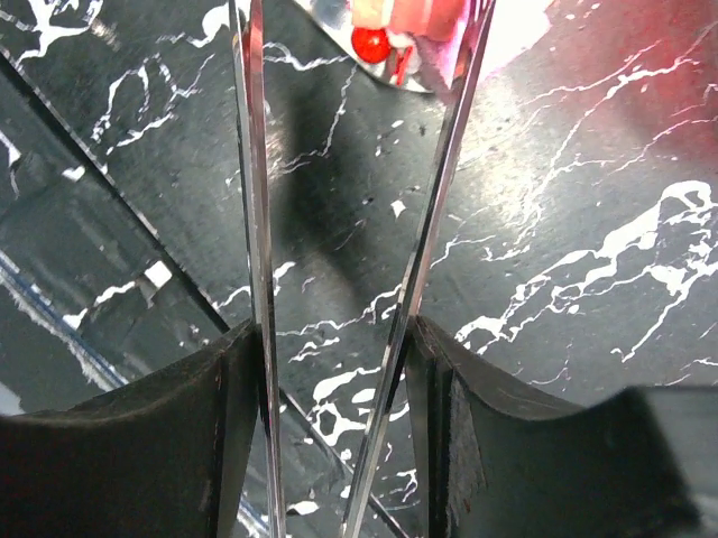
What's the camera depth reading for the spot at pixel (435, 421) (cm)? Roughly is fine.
10
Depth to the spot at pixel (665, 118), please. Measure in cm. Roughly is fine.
17
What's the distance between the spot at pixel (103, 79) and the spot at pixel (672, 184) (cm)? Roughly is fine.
23
